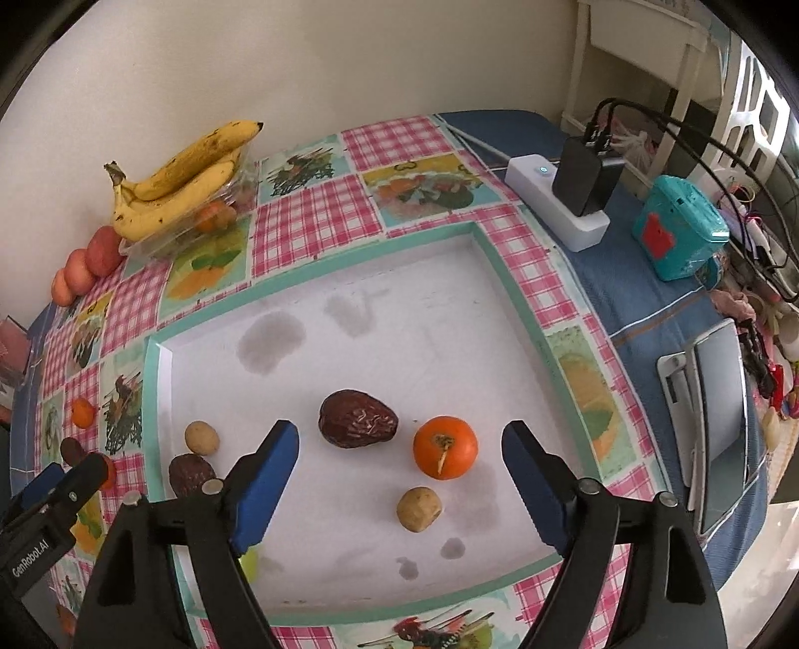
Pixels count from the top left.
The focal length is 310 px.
1. Grasp planning: width of the dark wrinkled fruit? (Unit: cm) Tell me briefly.
roughly 3.3 cm
2. how far away is the dark wrinkled fruit from the camera in this shot
(Unit: cm) Tell me briefly.
Close to 16.4 cm.
3. How long would a straight line from the dark avocado near x=191, y=475 to the dark wrinkled fruit near x=357, y=418 be? (Unit: cm) Tell me briefly.
12.4 cm
4. Along whichever side is longest, how long is the dark wrinkled fruit? (Unit: cm) Tell me briefly.
4.6 cm or so.
